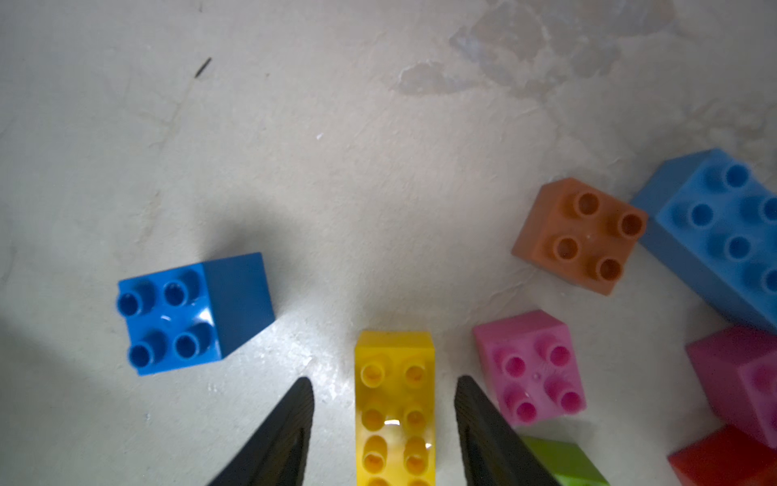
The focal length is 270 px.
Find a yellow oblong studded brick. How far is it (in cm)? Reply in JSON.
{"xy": [395, 357], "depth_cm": 10.8}
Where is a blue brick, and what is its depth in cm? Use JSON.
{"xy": [192, 311], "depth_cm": 9.4}
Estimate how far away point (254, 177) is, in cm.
12.9
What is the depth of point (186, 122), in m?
0.130
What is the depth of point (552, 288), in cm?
12.2
